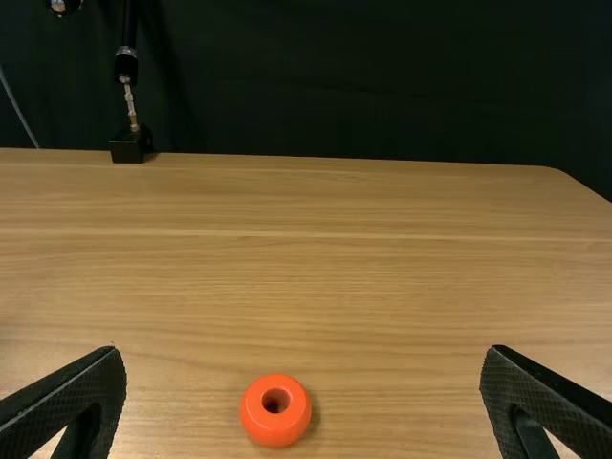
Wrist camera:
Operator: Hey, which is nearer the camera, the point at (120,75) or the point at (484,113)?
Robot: the point at (120,75)
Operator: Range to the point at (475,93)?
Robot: 0.64 m
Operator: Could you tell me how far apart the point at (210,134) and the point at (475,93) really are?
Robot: 0.47 m
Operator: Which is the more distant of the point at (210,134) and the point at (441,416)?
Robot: the point at (210,134)
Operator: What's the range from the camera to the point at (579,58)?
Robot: 0.60 m
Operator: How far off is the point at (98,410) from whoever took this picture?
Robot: 0.08 m
